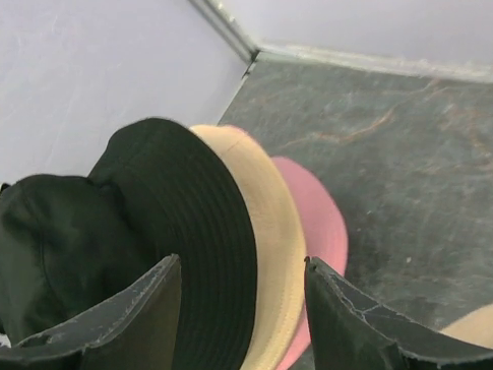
Input: Would the test x > width / 2 evaluate to true for the pink brim?
Output: yes
Input: Starting your eye at the beige hat near (259, 180) in the image and moving it to the black hat near (74, 237), does your gaze move right or left?
Output: left
Input: In the camera's image, would moving the black hat near (74, 237) straight to the right head it toward the pink brim?
Output: yes
Input: Sorting items by how far they are from the camera, closest first, does the black hat near (74, 237) come after the pink brim?
Output: no
Input: Sorting objects by depth in ascending order, with depth measured from the camera, which comes first, the black hat near (74, 237) or the pink brim?
Output: the black hat
